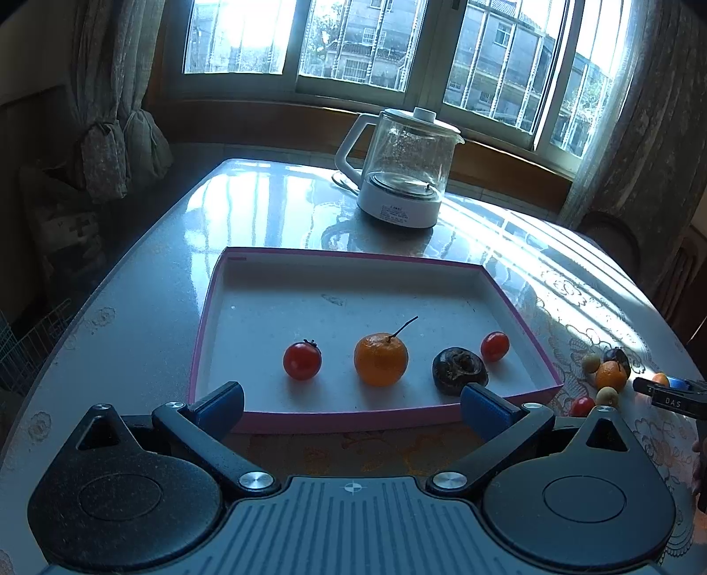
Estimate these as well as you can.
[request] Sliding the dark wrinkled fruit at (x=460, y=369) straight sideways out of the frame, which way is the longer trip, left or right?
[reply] left
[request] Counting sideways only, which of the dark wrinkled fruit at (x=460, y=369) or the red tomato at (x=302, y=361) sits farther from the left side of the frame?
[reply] the dark wrinkled fruit
